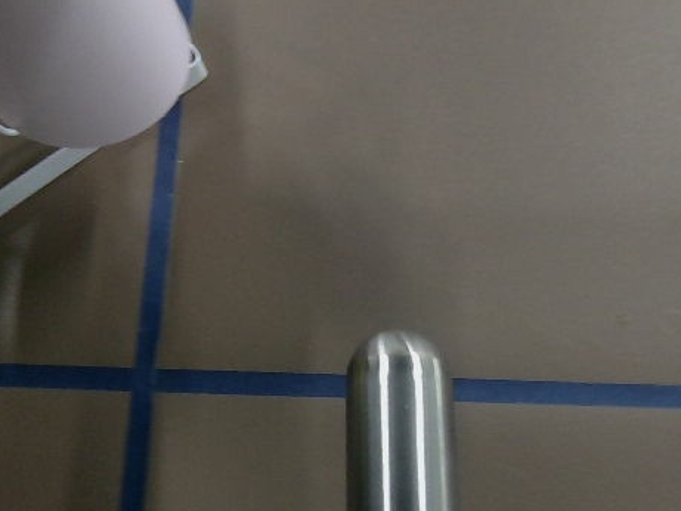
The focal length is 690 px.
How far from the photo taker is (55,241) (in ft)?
1.019

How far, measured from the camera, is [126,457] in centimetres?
28.4

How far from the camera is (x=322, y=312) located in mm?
299

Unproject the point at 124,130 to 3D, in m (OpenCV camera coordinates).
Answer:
(-0.073, -0.042, 0.235)

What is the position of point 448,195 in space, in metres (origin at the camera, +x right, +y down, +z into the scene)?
(0.049, -0.027, 0.313)

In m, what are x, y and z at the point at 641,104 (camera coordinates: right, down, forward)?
(0.144, -0.072, 0.325)

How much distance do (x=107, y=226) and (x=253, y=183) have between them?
2.68 inches

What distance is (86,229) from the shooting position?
0.312 meters

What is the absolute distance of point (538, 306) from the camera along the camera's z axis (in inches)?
11.75

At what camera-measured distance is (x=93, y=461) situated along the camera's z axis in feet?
0.931

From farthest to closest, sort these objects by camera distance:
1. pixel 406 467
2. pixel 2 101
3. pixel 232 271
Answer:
pixel 232 271, pixel 2 101, pixel 406 467

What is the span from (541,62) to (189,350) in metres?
0.214

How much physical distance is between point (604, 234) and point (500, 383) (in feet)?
0.275

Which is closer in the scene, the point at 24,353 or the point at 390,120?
the point at 24,353

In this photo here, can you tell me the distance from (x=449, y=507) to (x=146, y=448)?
174mm

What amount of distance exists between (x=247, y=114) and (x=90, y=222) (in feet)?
0.285

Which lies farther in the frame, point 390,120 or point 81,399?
point 390,120

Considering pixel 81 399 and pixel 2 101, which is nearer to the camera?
pixel 2 101

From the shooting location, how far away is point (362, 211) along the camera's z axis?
0.312 metres

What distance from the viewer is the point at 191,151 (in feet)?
1.056

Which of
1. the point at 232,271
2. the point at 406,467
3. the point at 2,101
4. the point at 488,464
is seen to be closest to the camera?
the point at 406,467

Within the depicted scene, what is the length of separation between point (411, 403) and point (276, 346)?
149 millimetres

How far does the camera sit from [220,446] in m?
0.284
